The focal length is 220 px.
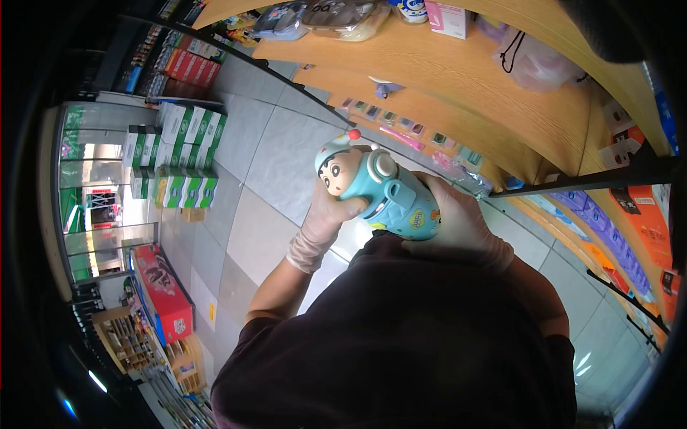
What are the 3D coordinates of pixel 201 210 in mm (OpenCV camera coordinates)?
(-1628, -96, 2013)

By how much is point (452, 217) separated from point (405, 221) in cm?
6.0

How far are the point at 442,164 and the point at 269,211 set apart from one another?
138.5 cm

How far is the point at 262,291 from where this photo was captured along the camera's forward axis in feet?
1.11

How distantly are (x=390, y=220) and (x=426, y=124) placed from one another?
53.7 centimetres

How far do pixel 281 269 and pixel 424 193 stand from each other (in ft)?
0.79

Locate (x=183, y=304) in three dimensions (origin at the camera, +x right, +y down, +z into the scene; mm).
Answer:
(-2412, 1233, 2328)

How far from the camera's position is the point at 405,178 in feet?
0.82

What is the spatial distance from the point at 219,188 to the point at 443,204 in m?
2.24

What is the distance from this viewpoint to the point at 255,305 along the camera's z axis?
334 mm

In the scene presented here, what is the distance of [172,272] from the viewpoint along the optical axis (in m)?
2.57

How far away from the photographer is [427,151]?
3.624ft

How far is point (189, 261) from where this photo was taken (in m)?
2.31

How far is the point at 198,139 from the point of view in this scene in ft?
5.64

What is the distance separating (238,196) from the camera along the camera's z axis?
73.35 inches

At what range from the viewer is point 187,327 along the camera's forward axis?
7.821ft

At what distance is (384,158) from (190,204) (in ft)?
7.50

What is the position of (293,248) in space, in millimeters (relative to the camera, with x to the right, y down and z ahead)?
(-81, 42, 308)
